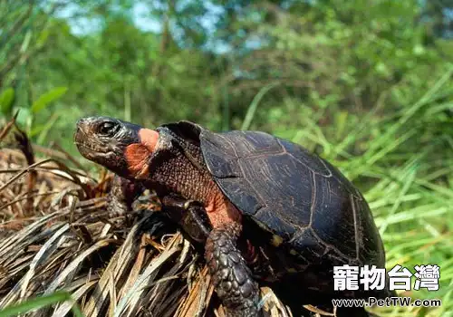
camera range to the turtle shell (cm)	23.2
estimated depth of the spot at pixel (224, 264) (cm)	21.1
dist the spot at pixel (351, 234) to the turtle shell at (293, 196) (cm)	2.6
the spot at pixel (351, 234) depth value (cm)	23.8
